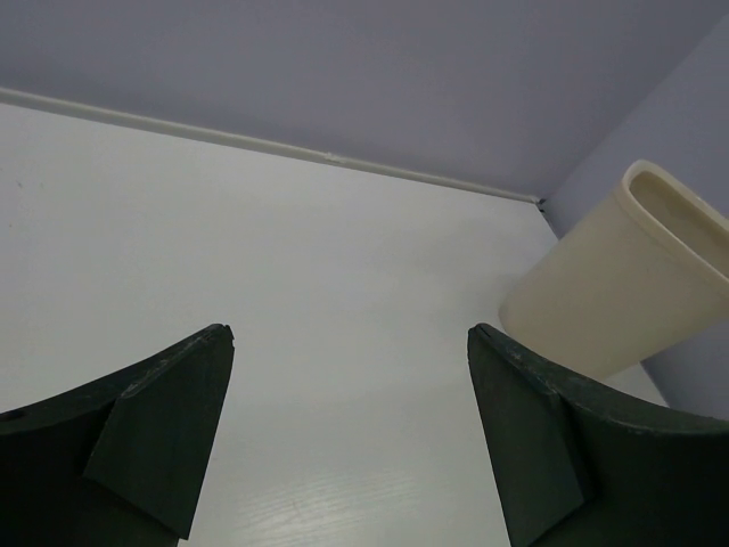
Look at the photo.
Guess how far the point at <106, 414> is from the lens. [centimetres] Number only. 7.8
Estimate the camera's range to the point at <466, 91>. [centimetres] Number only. 75.4
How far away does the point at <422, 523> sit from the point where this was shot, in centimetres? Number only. 43.9
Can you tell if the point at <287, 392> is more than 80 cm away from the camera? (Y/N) N
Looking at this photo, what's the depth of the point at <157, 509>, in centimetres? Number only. 9.6
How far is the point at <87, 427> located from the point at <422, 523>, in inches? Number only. 17.2
